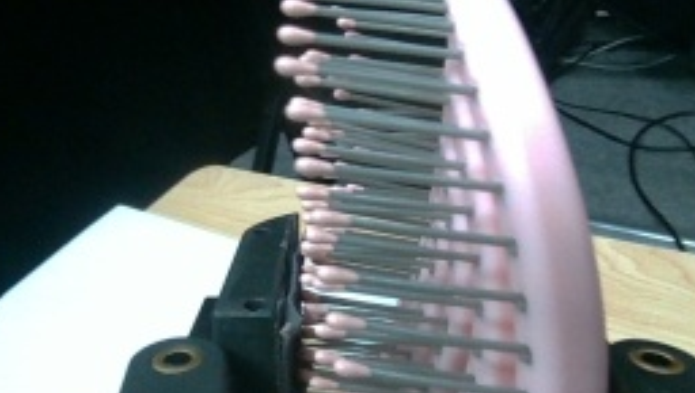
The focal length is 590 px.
Operator: What is the distance between the camera and pixel (71, 310)?
A. 22.6 in
B. 16.1 in
C. 11.5 in
Robot: B. 16.1 in
Operator: Pixel (55, 147) farther than the hairbrush located at (509, 223) by?
A. 20.5 in
B. 43.5 in
C. 92.0 in
Robot: B. 43.5 in
Operator: Quick one: pixel (207, 375) nearer the lens than pixel (47, 182)?
A. Yes
B. No
Robot: A. Yes
Operator: Let me know the depth of pixel (104, 63).
A. 47.8 in
B. 83.4 in
C. 145.7 in
D. 254.3 in
Robot: A. 47.8 in
Operator: what depth is pixel (636, 169) at
A. 81.9 in
B. 52.6 in
Robot: B. 52.6 in
Operator: Compute the depth of pixel (693, 340) in camera coordinates.
A. 6.1 in
B. 11.3 in
Robot: B. 11.3 in
Operator: Distance between the hairbrush located at (509, 223) and pixel (55, 147) please
A. 49.7 in
B. 106.7 in
Robot: A. 49.7 in
Operator: Pixel (636, 169) from pixel (693, 340), distance?
A. 77.1 in
B. 27.0 in
C. 45.6 in
D. 16.0 in
Robot: C. 45.6 in
